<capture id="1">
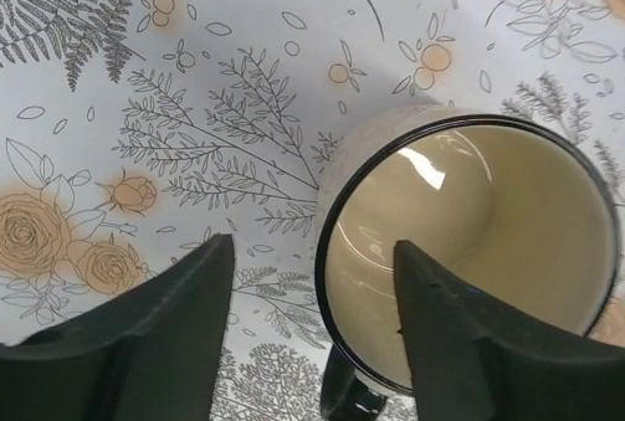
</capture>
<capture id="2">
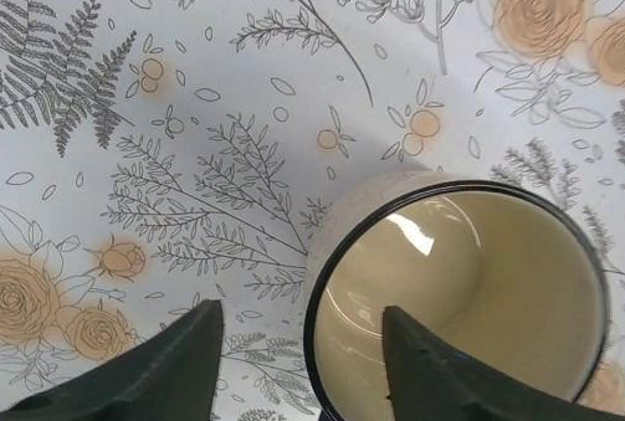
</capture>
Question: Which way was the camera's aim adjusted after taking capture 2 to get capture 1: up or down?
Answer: down

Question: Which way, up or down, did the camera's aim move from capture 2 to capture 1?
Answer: down

